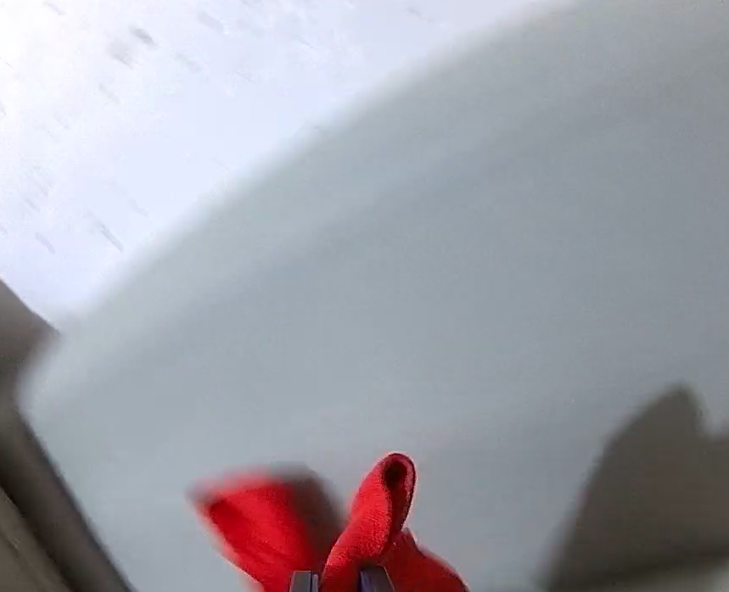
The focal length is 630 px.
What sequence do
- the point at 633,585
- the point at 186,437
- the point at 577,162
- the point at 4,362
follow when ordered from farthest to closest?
1. the point at 4,362
2. the point at 186,437
3. the point at 633,585
4. the point at 577,162

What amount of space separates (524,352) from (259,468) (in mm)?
199

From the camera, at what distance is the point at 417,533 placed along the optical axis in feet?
1.20

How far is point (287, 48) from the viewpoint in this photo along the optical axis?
0.39 meters

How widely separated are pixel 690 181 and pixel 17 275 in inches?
21.99

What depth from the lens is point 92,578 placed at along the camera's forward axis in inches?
21.65

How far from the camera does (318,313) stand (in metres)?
0.35

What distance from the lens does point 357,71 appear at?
1.266 ft

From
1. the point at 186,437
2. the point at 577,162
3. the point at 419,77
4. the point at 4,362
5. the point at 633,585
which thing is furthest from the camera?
the point at 4,362

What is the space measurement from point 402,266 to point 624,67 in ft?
0.48

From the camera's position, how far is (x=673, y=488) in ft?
0.94

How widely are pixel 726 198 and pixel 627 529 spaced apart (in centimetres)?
18.3

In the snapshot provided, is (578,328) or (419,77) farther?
(419,77)

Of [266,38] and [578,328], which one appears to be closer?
[578,328]

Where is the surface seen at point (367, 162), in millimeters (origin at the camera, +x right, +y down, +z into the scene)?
(2, -70, 324)

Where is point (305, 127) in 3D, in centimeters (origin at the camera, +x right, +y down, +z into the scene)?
(-3.9, -11.5, 41.5)

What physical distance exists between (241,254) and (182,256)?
73mm

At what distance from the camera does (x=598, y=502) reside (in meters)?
0.31

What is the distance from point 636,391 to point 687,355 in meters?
0.03

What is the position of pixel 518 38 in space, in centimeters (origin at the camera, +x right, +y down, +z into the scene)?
(8.3, -14.4, 32.0)

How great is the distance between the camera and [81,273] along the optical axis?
529 millimetres

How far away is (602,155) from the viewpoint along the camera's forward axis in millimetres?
263

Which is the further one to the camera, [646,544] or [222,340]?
[222,340]
